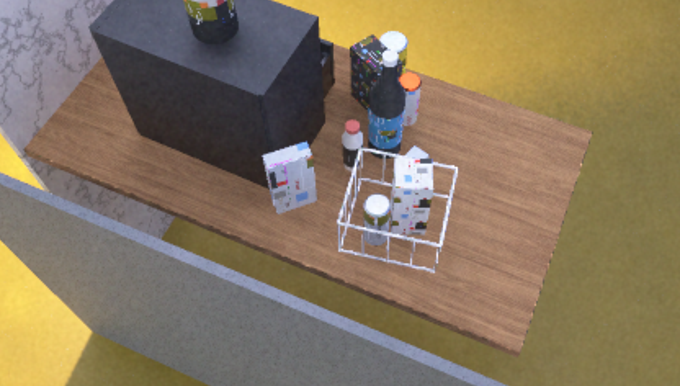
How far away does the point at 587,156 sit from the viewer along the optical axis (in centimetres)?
249.3

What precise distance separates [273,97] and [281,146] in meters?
0.158

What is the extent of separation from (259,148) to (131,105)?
1.056 feet

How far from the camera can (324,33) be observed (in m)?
2.836

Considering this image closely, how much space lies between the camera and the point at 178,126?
1455 millimetres

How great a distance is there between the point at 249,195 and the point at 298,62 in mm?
342

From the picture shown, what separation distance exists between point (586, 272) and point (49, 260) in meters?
1.650

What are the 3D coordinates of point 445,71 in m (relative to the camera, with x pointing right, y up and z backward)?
(0.430, 0.494, -2.719)

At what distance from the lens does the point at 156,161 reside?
5.069 ft

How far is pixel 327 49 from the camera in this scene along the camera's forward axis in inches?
59.84

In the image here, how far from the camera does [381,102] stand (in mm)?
1371

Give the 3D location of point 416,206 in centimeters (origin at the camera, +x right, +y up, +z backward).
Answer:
(15.2, -2.8, -133.1)

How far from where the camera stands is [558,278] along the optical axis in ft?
7.350

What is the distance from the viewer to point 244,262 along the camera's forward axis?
7.546ft

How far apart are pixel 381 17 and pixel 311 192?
1.639m

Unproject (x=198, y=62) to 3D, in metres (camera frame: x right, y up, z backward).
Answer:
(-0.257, 0.238, -1.249)

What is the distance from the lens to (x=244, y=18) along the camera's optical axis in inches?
51.36
